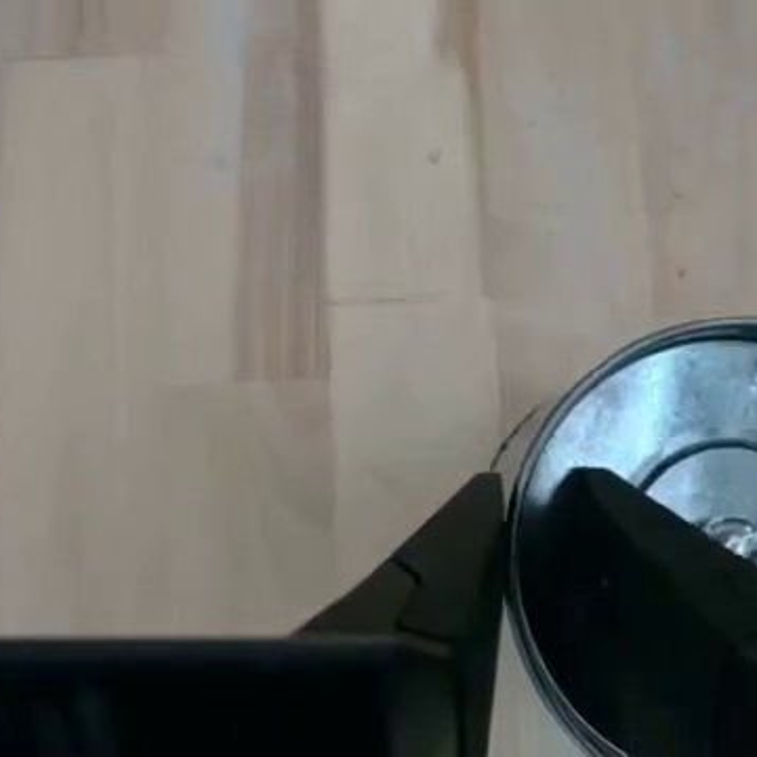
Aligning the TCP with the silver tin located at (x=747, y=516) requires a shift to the right.
